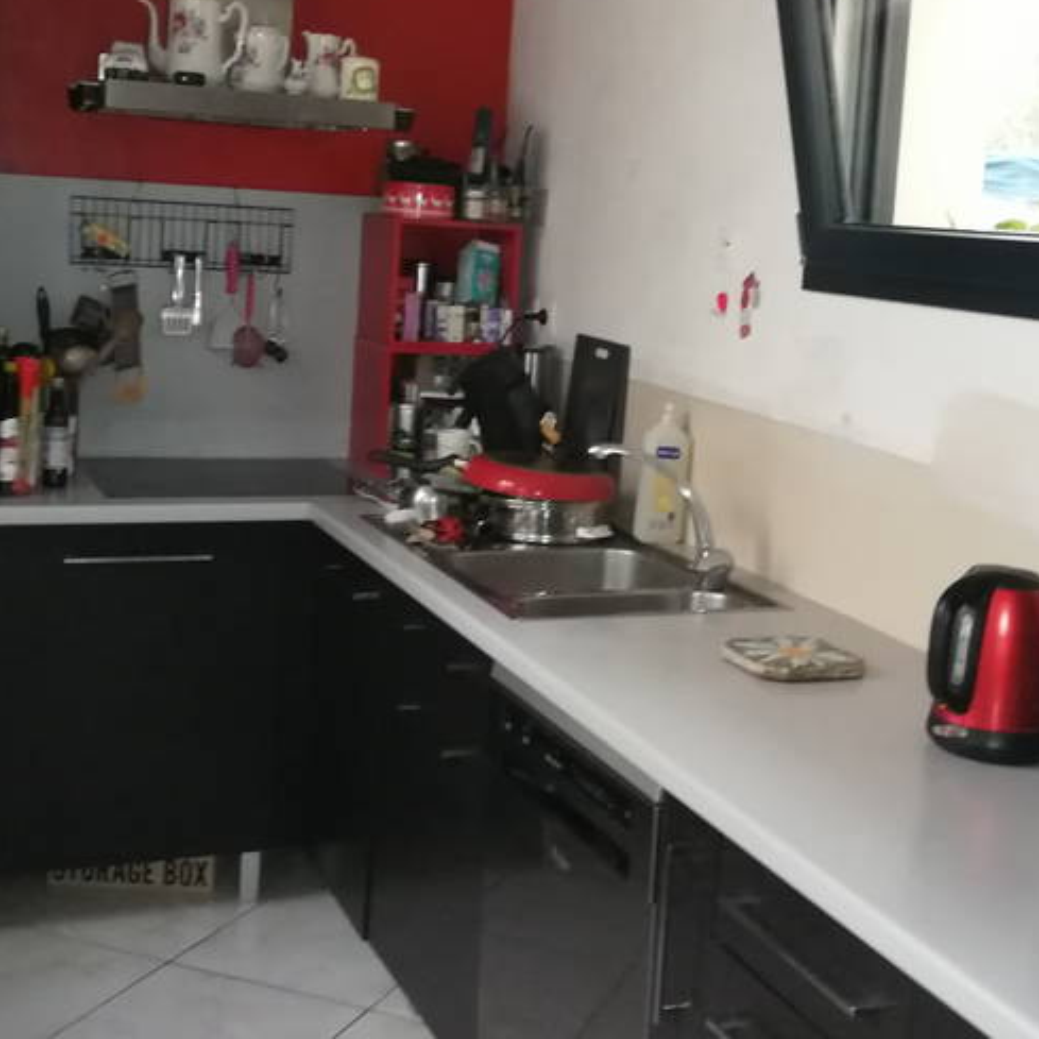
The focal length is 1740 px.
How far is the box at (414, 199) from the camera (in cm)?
405.1
